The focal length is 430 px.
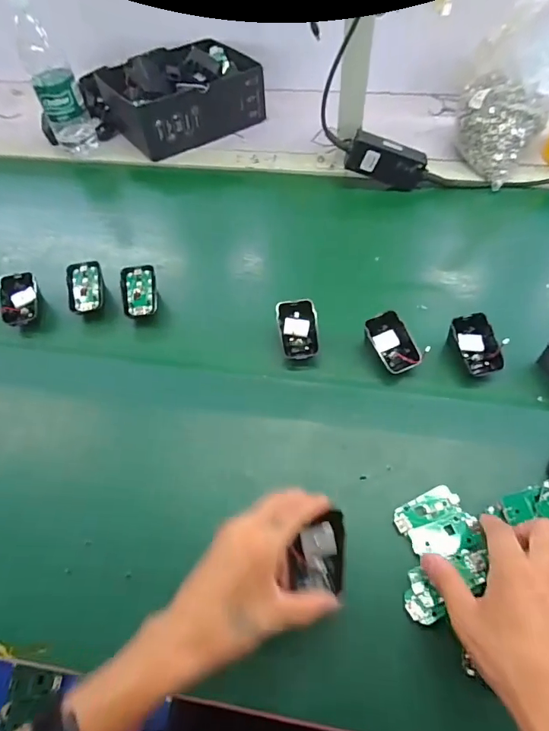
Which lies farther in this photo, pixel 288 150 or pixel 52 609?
pixel 288 150

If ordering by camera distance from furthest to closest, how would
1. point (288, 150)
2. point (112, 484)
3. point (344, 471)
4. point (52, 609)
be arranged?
point (288, 150) → point (112, 484) → point (52, 609) → point (344, 471)

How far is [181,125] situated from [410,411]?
0.606 m

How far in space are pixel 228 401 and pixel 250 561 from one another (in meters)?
0.330

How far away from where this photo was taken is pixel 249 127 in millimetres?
807

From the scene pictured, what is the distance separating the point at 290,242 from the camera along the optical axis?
0.852 meters

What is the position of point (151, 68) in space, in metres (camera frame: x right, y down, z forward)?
(-0.212, -0.514, 0.750)

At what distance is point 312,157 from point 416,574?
0.637m

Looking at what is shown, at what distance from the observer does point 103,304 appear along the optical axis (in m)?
0.572

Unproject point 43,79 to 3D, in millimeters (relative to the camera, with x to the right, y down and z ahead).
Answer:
(-363, -451, 685)

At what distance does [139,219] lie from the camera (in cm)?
94.1

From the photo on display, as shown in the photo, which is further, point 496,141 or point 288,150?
point 288,150

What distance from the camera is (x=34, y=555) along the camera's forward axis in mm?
489

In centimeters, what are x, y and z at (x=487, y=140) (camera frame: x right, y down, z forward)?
(32.1, -33.8, 65.5)

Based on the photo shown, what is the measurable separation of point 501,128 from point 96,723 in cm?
82.0

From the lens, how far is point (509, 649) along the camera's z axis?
0.911ft

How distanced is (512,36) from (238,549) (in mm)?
857

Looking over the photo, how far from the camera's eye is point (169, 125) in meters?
0.722

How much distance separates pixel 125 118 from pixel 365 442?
0.702 metres

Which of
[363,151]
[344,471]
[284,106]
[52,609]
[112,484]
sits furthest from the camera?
[284,106]

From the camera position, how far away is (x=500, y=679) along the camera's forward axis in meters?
0.276

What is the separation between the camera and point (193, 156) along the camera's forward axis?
2.483ft

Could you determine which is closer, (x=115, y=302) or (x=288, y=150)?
(x=115, y=302)
